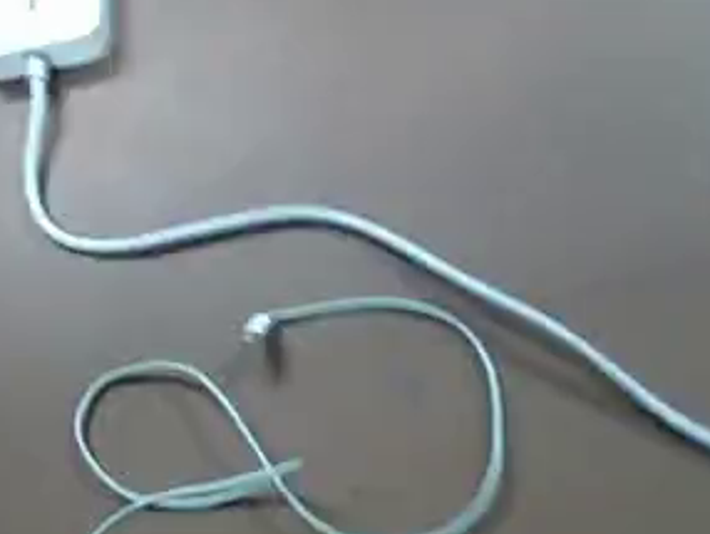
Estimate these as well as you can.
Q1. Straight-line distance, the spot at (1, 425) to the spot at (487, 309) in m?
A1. 0.264 metres.

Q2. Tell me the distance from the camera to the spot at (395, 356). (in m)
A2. 0.491 metres.

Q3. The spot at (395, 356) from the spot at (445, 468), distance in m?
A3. 0.060 metres.

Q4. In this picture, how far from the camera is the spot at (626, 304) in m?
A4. 0.489 metres.

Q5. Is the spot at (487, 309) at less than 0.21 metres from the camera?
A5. No.

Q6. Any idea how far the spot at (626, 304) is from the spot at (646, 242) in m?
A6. 0.034 metres.

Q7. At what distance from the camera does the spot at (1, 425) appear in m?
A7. 0.498 metres.

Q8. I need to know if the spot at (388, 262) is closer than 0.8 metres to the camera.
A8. Yes.

